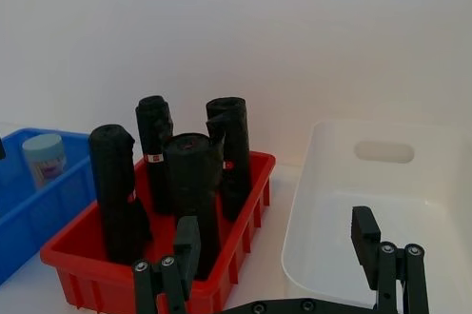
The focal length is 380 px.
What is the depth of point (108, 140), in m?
0.36
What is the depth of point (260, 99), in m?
0.60
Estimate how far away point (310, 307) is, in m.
0.11
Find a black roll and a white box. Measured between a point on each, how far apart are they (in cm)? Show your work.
Black roll: pixel (126, 225), depth ≈ 39.7 cm
White box: pixel (430, 190), depth ≈ 51.1 cm
Difference across the image ≈ 37.4 cm
Depth difference = 51.1 − 39.7 = 11.4 cm
Straight-line distance = √(difference across the image² + depth difference²) = √(37.4² + 11.4²) = 39.1 cm
